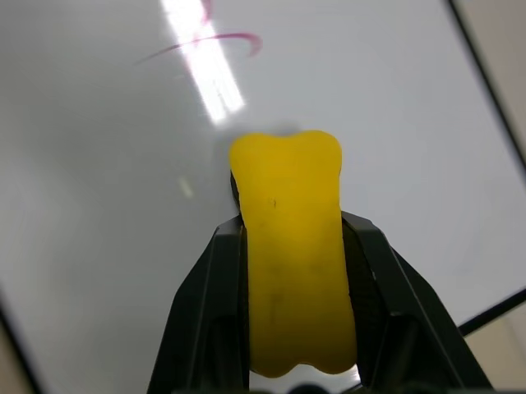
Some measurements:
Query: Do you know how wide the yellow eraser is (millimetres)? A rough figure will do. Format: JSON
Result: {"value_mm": 24}
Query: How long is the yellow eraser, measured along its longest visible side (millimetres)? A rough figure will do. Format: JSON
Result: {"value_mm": 59}
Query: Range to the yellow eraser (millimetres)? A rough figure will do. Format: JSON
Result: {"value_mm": 90}
